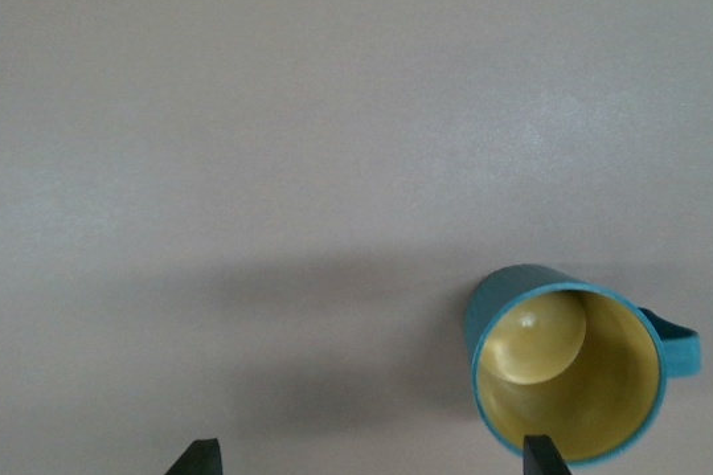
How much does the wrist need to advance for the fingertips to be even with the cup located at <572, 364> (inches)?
5 inches
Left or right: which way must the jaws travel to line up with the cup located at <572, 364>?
right
